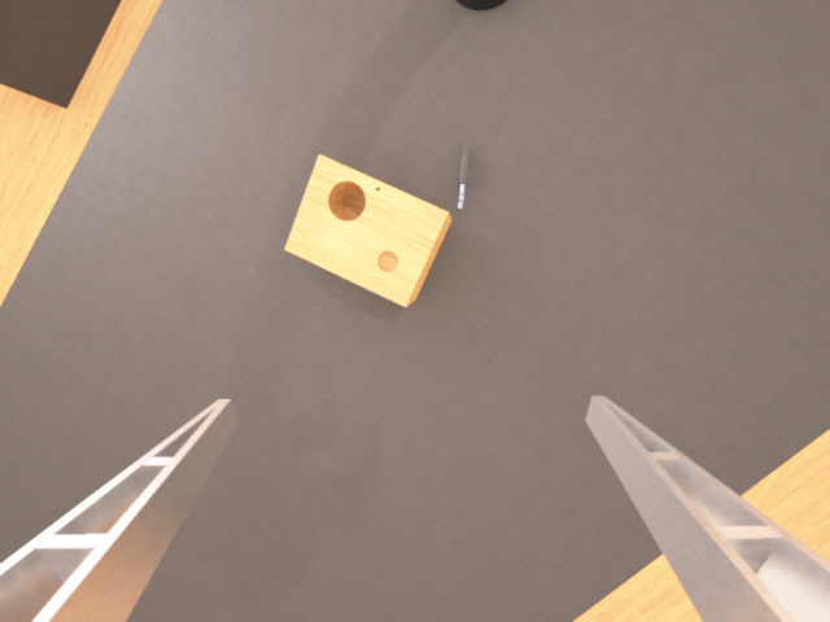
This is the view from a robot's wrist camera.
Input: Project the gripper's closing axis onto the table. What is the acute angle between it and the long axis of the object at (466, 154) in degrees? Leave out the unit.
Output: 84
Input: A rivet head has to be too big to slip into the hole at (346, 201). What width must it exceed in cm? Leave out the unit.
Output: 4.1
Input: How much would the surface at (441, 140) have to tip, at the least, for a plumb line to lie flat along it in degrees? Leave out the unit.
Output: 90
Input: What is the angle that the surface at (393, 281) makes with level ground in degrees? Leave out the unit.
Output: 0
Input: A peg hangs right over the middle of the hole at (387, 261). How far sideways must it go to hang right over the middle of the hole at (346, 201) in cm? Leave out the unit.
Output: 7.7
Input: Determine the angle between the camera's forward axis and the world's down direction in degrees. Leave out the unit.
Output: 12
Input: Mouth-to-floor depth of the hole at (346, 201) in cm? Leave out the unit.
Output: 4.9
